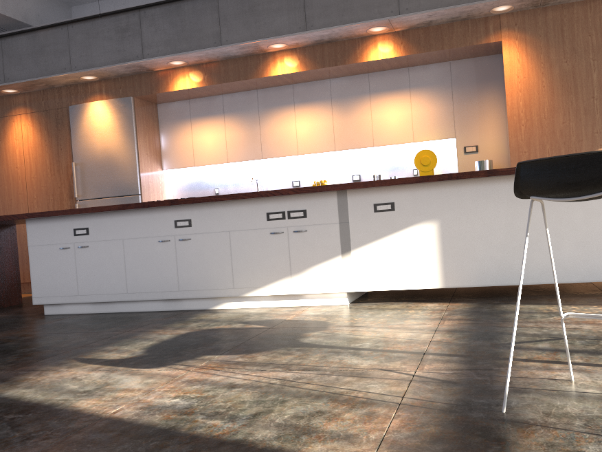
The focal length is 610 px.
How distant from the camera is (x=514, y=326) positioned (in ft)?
6.69

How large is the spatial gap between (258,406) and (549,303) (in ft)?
8.71

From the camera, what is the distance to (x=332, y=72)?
7.25 metres

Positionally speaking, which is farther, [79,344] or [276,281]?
[276,281]

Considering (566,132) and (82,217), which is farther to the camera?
(566,132)

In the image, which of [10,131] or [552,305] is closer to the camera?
[552,305]

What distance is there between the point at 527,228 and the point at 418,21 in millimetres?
4910

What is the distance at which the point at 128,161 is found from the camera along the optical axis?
777 cm

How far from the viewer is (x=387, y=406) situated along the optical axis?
2.17 meters

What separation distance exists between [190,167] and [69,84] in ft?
6.16

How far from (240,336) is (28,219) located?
2.99 meters

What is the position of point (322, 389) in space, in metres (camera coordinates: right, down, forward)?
(0.09, 0.66, 2.46)

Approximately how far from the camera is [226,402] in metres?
2.38

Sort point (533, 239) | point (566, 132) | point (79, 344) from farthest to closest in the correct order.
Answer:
point (566, 132)
point (533, 239)
point (79, 344)

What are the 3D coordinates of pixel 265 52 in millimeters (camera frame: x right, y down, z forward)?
(-418, -2039, 7197)

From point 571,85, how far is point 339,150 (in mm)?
2702

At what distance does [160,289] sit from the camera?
17.5ft

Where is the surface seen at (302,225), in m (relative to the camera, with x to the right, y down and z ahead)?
(0.01, -0.01, 4.92)

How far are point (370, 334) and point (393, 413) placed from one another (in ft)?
4.84

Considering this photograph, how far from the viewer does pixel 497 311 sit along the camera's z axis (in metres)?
3.98

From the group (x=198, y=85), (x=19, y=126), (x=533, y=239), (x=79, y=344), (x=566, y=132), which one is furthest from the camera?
(x=19, y=126)

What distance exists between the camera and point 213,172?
8.33 meters

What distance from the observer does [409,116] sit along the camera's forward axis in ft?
23.8
